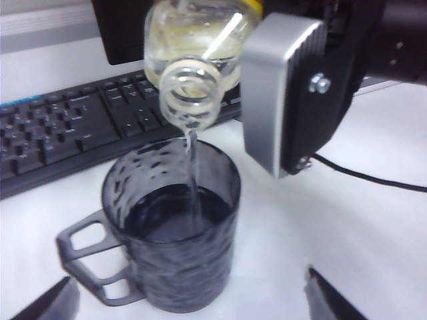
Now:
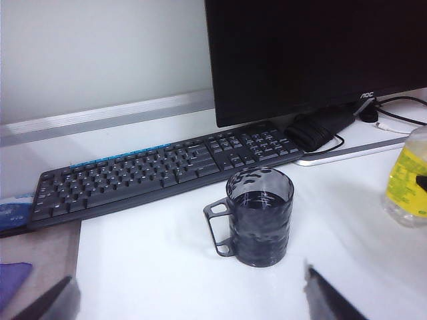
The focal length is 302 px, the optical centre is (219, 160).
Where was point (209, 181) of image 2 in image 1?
[101, 157]
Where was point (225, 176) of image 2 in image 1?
[128, 147]
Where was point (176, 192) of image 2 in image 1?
[41, 181]
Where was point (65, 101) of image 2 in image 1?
out of view
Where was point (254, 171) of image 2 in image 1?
[165, 146]
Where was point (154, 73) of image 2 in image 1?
out of view
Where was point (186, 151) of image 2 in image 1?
[66, 107]
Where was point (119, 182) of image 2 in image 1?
out of view
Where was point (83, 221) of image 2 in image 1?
out of view
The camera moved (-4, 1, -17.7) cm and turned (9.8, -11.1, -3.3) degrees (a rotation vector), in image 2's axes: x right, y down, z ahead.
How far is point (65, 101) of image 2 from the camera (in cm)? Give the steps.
In image 1: out of view, so can't triangulate
Depth ≈ 51.9 cm
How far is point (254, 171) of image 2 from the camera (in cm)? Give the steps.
In image 1: (165, 146)
Lens distortion: small
Without the rotation = (165, 146) rotated by (-9.8, 11.1, 3.3) degrees = (223, 196)
Disparity in x = 223 - 254 = -31 px
Pixels from centre = 223 - 219 = 4 px
Depth = (focal length * move right - pixels from centre * move ahead) / disparity = (302 * (-4) - 4 * (-17.7)) / (-31) = (-1208 - (-70.8)) / (-31) = -1137.2 / (-31) = 36.7 cm
